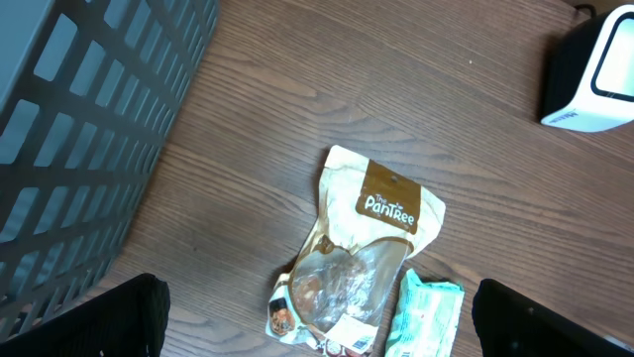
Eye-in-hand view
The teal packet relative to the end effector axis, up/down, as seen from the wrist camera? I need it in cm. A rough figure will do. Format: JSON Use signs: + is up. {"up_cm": -24}
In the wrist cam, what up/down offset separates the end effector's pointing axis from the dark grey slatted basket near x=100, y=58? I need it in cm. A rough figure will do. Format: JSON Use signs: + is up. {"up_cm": 6}
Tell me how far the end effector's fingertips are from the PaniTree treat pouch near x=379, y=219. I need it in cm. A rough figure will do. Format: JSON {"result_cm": 24}
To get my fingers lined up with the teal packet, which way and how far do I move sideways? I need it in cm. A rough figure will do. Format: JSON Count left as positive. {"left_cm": -12}
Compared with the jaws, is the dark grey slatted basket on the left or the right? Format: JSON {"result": "left"}
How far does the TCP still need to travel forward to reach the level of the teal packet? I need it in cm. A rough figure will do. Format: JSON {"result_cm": 18}
